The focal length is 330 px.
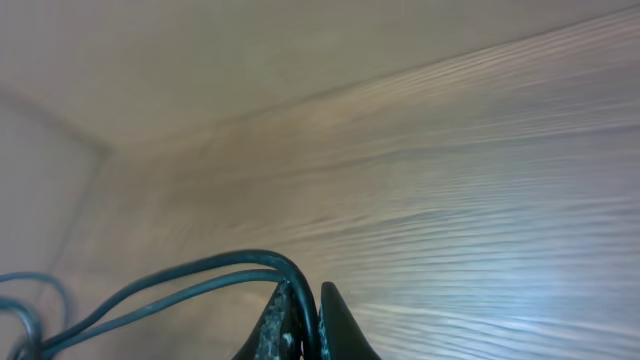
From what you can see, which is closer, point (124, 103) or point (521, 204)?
point (521, 204)

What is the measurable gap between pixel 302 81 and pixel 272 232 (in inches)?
11.23

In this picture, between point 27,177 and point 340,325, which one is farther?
point 27,177

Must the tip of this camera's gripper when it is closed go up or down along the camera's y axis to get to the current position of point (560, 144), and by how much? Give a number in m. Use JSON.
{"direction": "up", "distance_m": 0.075}

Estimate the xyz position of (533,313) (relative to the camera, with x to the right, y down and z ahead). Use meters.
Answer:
(0.217, 0.136, 0.322)

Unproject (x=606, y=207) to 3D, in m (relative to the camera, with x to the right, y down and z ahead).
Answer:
(0.297, 0.030, 0.330)

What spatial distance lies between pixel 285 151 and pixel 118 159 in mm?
649

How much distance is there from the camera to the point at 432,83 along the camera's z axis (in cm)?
50.8

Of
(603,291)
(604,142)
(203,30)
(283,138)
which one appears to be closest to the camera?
(603,291)

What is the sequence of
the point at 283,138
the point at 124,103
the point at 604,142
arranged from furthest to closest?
the point at 124,103, the point at 283,138, the point at 604,142

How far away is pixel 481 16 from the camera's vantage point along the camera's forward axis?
0.445 m

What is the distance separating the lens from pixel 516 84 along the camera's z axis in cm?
43.7

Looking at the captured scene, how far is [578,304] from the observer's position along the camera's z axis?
30.8cm

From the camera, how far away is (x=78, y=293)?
2.499ft

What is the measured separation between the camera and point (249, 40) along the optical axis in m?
0.544

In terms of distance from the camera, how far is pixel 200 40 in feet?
1.838

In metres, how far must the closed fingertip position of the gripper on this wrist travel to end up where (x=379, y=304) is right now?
0.340

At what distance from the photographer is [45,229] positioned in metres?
0.894

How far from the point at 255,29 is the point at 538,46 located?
1.372 feet

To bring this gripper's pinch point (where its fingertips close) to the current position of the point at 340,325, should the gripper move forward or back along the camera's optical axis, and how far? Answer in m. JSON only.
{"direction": "back", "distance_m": 0.029}

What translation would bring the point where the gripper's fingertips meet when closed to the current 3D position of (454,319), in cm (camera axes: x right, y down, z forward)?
(15.1, 12.1, 26.0)

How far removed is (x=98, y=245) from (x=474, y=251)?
860 mm

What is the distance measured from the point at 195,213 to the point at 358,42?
45.4 cm

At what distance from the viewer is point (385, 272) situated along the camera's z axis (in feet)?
1.365

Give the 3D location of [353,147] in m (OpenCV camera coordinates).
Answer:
(0.059, -0.050, 0.532)

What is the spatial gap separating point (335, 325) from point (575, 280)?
36.2 centimetres

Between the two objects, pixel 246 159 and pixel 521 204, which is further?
pixel 246 159
